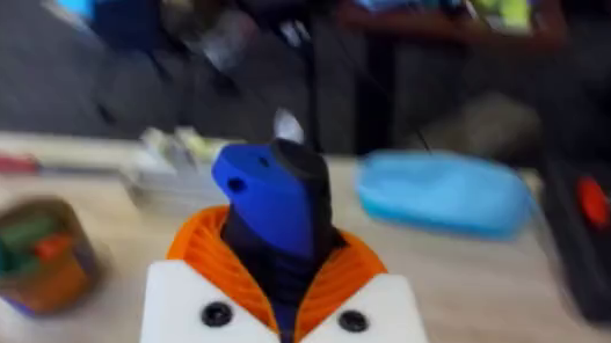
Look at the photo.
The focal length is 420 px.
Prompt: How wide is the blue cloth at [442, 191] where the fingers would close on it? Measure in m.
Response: 0.109 metres

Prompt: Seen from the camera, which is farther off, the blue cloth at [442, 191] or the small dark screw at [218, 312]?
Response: the blue cloth

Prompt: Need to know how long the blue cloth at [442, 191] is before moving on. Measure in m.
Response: 0.235 metres

